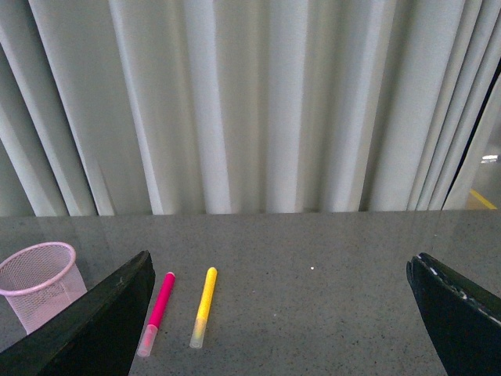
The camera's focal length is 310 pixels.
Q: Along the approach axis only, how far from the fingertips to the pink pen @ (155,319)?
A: About 20 cm.
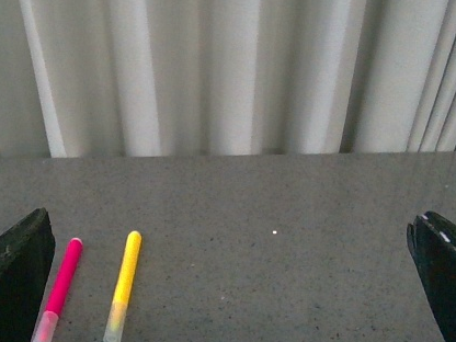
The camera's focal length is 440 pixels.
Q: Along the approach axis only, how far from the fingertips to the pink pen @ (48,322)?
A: About 18 cm.
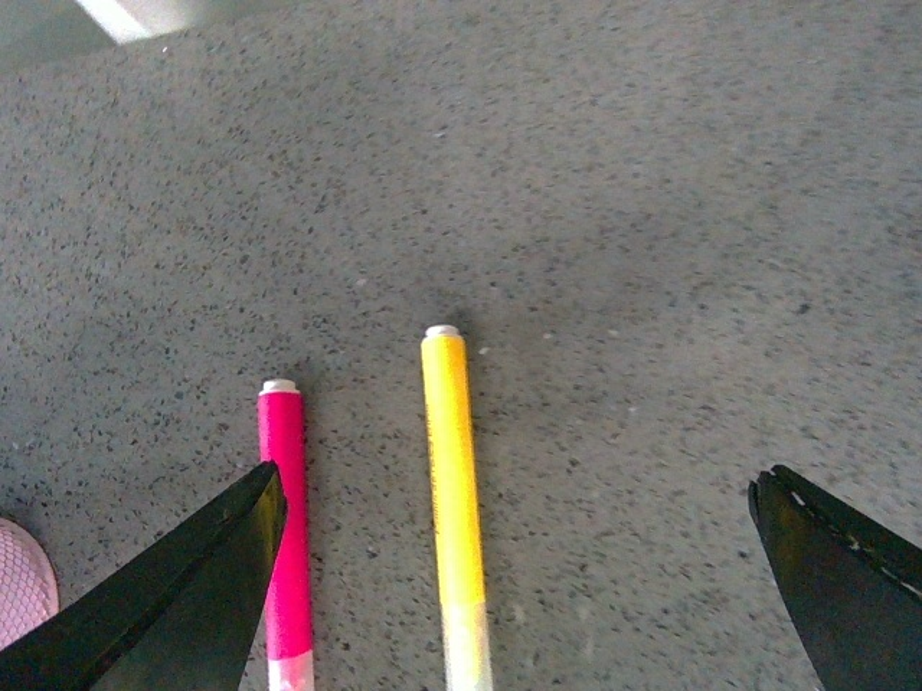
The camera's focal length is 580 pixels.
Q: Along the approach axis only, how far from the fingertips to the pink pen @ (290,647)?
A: About 4 cm.
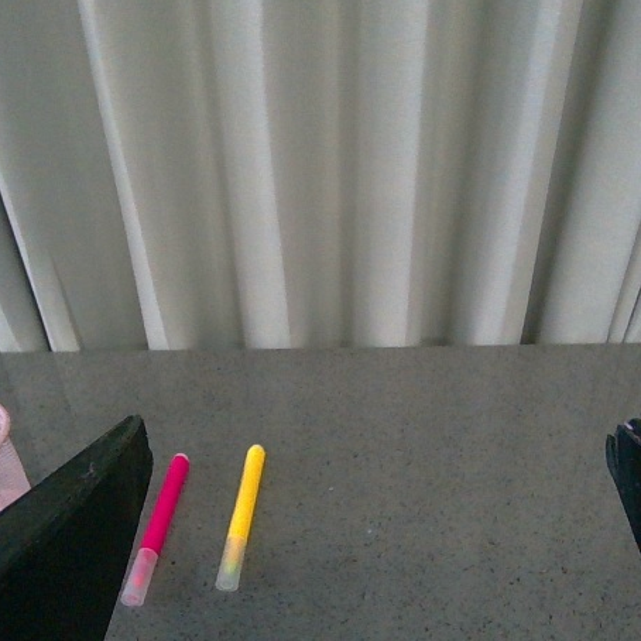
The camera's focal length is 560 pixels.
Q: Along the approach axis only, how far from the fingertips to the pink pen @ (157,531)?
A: About 21 cm.
